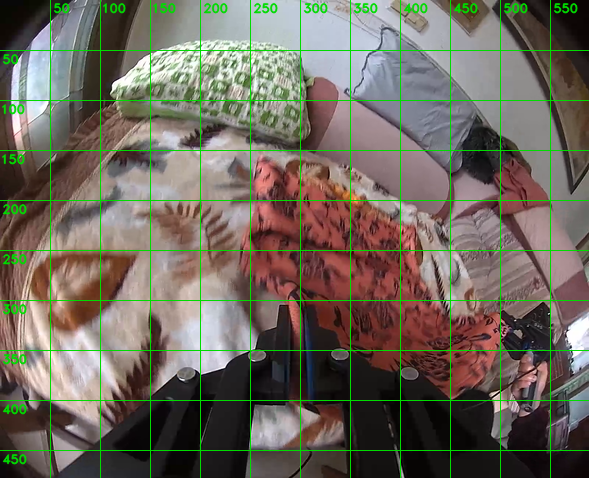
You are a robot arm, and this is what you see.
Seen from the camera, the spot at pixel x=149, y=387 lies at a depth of 17.2 cm.
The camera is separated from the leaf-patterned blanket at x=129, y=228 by 25.8 cm.
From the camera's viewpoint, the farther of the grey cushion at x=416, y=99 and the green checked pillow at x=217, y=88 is the grey cushion.
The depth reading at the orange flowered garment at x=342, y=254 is 41.8 cm.
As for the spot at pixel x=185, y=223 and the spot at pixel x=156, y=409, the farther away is the spot at pixel x=185, y=223.
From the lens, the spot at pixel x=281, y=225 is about 36.2 cm away.
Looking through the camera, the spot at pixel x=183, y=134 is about 42.4 cm away.
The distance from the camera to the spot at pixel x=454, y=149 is 75.5 cm.
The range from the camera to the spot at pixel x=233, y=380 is 6.3 cm.
